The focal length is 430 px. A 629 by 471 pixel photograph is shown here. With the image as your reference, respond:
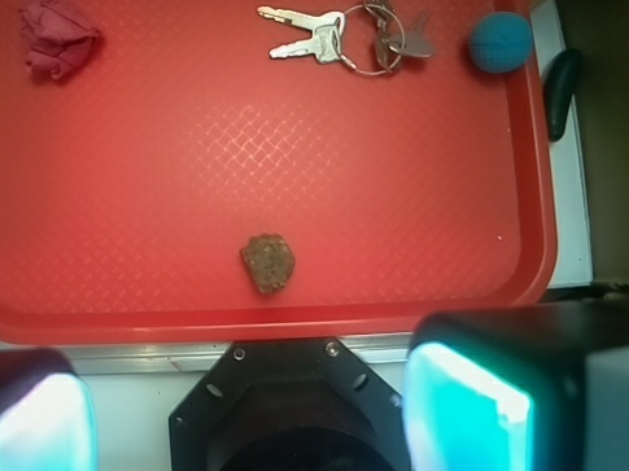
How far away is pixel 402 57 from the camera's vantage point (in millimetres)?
311

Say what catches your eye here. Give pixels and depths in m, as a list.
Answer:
- paper [60,35]: 0.257 m
- tray [248,328]: 0.272 m
- rock [266,261]: 0.266 m

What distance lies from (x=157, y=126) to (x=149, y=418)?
19.8 cm

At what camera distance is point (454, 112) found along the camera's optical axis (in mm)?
316

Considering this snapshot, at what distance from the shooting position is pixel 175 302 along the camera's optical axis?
0.278m

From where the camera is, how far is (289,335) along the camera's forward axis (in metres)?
0.277

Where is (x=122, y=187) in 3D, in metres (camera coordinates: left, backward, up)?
(0.129, -0.276, 0.032)

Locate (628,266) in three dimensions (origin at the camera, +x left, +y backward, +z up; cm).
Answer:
(-21.5, -30.4, -2.1)

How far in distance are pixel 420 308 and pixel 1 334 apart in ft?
0.912

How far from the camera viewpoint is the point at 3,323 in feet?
0.817

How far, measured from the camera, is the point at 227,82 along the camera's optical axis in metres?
0.291

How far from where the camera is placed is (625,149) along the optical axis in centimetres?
29.6

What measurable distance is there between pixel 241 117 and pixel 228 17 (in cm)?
7.4

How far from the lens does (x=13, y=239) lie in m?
0.262
